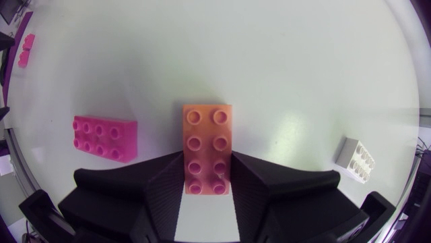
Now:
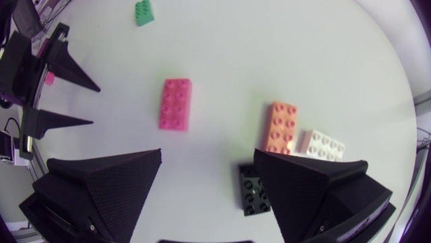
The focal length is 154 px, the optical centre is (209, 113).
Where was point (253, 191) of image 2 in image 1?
hidden
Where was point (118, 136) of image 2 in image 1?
hidden
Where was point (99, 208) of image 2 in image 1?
on the gripper
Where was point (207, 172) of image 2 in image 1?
hidden
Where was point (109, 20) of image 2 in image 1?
out of view
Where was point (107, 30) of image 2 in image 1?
out of view
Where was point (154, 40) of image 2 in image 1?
out of view
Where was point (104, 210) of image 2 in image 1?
on the gripper
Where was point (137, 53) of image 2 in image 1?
[142, 7]
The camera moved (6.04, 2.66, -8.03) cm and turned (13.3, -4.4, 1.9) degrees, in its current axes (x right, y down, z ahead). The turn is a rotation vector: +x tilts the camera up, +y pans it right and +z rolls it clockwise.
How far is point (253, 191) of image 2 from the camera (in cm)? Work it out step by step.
In image 1: hidden, so can't triangulate
Estimated depth ≈ 14.7 cm
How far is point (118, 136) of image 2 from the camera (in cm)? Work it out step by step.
In image 1: hidden, so can't triangulate
Estimated depth ≈ 19.3 cm
